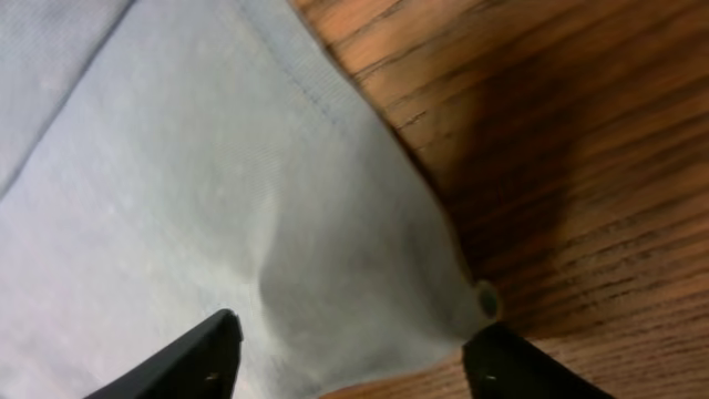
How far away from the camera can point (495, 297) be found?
9.1 cm

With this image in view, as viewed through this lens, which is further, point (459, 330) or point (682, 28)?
point (459, 330)

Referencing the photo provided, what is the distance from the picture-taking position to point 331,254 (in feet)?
0.328

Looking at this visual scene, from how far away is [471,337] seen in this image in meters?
0.090

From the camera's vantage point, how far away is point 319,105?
0.086m

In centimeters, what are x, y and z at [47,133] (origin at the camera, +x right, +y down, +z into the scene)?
(-9.8, -2.1, 11.4)

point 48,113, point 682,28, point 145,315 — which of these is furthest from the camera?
point 145,315

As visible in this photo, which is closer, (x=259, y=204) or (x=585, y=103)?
(x=585, y=103)

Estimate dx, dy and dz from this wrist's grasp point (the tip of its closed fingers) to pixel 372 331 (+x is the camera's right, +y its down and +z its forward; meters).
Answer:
(0.006, 0.005, 0.011)

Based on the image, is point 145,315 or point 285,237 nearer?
point 285,237

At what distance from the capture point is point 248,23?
3.31 inches

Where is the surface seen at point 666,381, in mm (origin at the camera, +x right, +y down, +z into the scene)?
(77, 45, 87)

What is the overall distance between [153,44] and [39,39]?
0.039 m

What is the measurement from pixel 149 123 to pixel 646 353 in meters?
0.143

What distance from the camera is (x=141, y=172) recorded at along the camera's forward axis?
0.109m

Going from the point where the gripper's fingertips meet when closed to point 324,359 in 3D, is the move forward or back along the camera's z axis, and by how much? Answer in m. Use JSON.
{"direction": "forward", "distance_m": 0.020}

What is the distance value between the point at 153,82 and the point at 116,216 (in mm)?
49

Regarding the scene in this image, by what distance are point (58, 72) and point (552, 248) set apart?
0.469 ft

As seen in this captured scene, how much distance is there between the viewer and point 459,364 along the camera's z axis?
10.2 centimetres

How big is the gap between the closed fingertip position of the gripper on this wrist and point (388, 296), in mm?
14

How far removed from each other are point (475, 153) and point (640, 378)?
0.071 meters

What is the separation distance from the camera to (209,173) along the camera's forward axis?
10.2cm

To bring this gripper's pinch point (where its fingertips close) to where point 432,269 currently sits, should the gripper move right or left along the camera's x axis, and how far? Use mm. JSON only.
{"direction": "right", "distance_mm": 21}

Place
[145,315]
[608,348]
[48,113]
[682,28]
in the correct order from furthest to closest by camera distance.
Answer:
[145,315] > [48,113] > [608,348] > [682,28]

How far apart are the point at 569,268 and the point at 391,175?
1.86 inches

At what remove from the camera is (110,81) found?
0.100m

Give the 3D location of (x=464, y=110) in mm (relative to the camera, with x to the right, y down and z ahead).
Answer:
(25, -19, 78)
